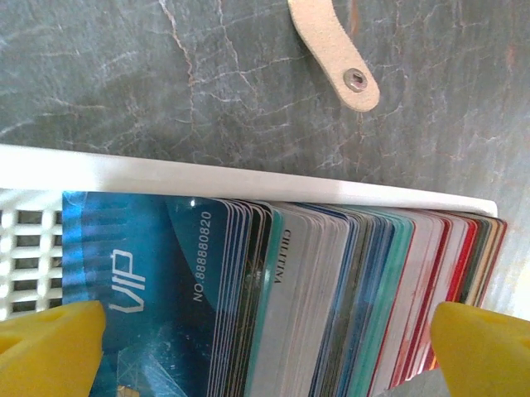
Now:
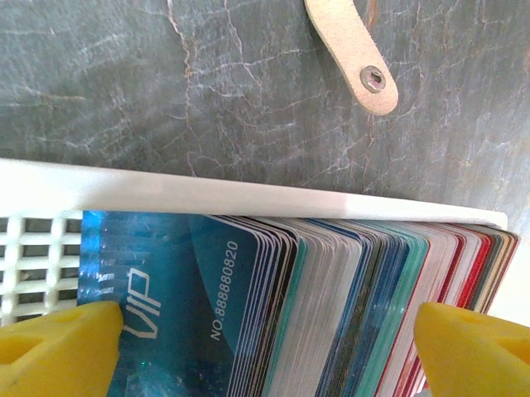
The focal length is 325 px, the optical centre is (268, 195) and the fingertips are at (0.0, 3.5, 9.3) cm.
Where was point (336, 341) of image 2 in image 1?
[332, 314]
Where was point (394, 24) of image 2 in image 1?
[375, 31]
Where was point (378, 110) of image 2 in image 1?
[361, 107]
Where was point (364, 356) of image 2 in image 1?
[360, 330]
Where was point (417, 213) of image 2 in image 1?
[404, 199]
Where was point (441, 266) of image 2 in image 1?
[429, 247]
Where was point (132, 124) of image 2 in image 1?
[144, 128]
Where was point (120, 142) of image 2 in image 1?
[134, 144]
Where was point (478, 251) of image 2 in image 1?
[465, 234]
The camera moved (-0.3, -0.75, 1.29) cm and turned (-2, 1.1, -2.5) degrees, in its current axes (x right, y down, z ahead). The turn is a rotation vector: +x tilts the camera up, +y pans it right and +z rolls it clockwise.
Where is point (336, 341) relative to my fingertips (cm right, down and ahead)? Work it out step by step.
In image 1: (332, 314)
Lens distortion: small
Without the rotation = (332, 314) rotated by (2, -1.1, 2.5) degrees = (320, 303)
Parallax in y = 303 - 341 = -38 px
Pixels from centre = 303 - 195 = 108 px
Depth = (focal length × move down - pixels from centre × move ahead) / parallax = (325 × (-0.75) - 108 × 1.29) / (-38) = (-243.75 - 139.32) / (-38) = -383.07 / (-38) = 10.1 cm
Right of the camera = (x - centre x) × depth / focal length = (336 - 268) × 10.1 / 325 = 2.1 cm
Down from the camera = (y - centre y) × depth / focal length = (341 - 195) × 10.1 / 325 = 4.5 cm
Offset = (right, down, depth) - fingertips = (2.1, 4.5, 10.1) - (0.0, 3.5, 9.3) = (2.1, 1.0, 0.8) cm
Between the fingers? maybe
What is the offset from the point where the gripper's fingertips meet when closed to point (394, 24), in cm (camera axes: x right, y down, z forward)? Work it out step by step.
In image 1: (375, 31)
Lens distortion: small
Without the rotation = (375, 31) rotated by (2, -1.1, 2.5) degrees = (377, 22)
Parallax in x = 377 - 394 = -17 px
Pixels from centre = 377 - 268 = 109 px
Depth = (focal length × move right - pixels from centre × move ahead) / parallax = (325 × (-0.3) - 109 × 1.29) / (-17) = (-97.5 - 140.61) / (-17) = -238.11 / (-17) = 14.0 cm
Right of the camera ≈ 5.5 cm
Down from the camera ≈ -7.5 cm
Offset = (right, down, depth) - fingertips = (5.5, -7.5, 14.0) - (0.0, 3.5, 9.3) = (5.5, -11.0, 4.7) cm
Between the fingers? no
